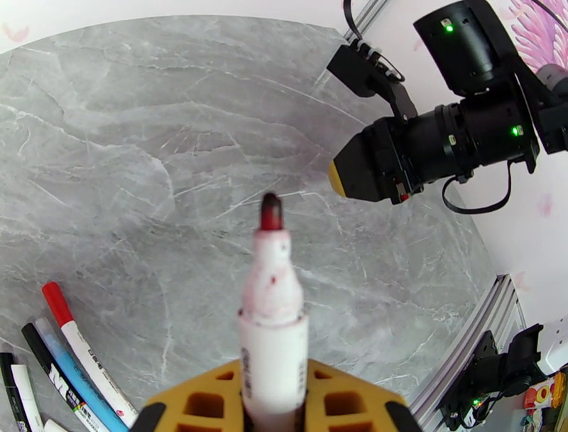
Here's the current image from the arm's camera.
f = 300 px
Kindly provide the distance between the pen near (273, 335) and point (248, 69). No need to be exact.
The pen near (273, 335) and point (248, 69) are 450mm apart.
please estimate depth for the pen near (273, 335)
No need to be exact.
In this image, the depth of the pen near (273, 335) is roughly 55mm.
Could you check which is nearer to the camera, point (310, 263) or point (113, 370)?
Looking at point (310, 263) and point (113, 370), the camera sits closer to point (113, 370).
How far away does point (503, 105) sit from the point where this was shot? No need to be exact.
The photo places point (503, 105) at a depth of 149mm.
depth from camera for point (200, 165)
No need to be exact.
Measured from the camera, point (200, 165) is 312mm away.
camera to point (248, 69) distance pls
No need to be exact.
The depth at point (248, 69) is 417mm.
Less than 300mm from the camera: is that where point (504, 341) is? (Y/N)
N
